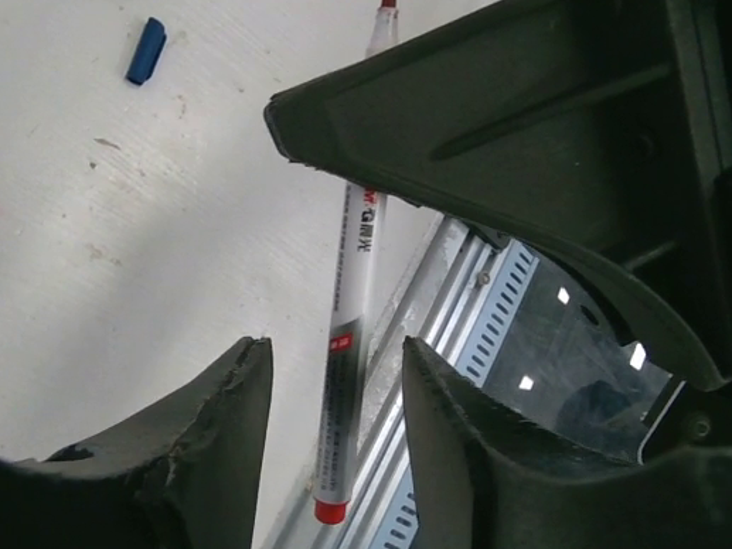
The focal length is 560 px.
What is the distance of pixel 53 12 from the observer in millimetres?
317

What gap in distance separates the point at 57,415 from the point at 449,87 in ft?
1.012

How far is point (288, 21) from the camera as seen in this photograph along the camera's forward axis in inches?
15.71

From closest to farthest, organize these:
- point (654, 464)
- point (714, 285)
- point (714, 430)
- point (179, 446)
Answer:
point (654, 464) → point (179, 446) → point (714, 285) → point (714, 430)

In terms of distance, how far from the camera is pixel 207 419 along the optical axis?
86mm

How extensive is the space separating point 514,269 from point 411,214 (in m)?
0.126

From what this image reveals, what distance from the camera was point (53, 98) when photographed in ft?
1.040

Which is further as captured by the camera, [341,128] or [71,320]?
[71,320]

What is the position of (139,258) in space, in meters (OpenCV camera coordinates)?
(-0.143, -0.010, 0.343)

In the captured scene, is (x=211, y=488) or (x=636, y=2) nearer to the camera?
(x=211, y=488)

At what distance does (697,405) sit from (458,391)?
0.377 ft

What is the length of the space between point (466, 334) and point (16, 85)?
0.378m

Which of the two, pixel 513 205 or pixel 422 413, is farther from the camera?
pixel 513 205

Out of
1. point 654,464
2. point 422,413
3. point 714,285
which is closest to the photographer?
point 654,464

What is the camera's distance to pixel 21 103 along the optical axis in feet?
1.011

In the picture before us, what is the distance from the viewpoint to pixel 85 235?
32.7cm

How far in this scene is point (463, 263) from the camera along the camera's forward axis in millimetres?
490

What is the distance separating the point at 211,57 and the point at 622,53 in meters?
0.312

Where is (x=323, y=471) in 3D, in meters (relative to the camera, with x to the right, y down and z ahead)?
(-0.011, 0.053, 0.147)

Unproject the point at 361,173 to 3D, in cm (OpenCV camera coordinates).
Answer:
(-0.1, -2.2, 12.1)

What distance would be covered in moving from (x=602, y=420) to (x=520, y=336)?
15.3 cm

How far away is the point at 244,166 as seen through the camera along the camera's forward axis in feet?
1.250

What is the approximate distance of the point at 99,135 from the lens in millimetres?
331
